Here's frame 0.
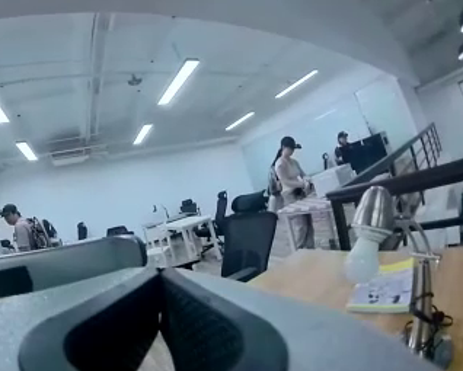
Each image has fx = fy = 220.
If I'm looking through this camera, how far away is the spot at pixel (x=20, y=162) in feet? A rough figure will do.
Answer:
12 feet
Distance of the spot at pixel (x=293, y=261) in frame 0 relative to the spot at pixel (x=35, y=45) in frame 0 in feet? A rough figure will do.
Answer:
11 feet
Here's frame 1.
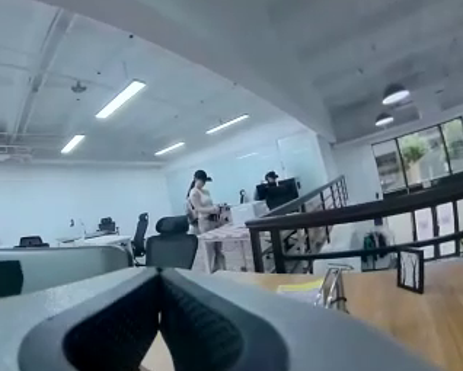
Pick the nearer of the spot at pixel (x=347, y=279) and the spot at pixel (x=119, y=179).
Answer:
the spot at pixel (x=347, y=279)
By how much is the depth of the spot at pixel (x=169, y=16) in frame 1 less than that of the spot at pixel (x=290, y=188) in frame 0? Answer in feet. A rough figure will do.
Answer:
7 feet
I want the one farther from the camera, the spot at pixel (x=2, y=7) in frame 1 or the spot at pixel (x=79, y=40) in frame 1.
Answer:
the spot at pixel (x=79, y=40) in frame 1
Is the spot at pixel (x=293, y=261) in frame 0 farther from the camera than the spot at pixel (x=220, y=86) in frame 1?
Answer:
no
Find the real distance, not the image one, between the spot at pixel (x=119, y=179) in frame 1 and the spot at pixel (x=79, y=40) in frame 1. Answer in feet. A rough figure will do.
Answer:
13 feet
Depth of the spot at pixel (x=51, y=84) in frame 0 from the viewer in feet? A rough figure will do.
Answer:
8 feet
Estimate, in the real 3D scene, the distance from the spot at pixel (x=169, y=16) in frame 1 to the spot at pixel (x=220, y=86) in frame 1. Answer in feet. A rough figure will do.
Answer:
13 feet
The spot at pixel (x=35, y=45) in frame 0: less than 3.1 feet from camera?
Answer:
no
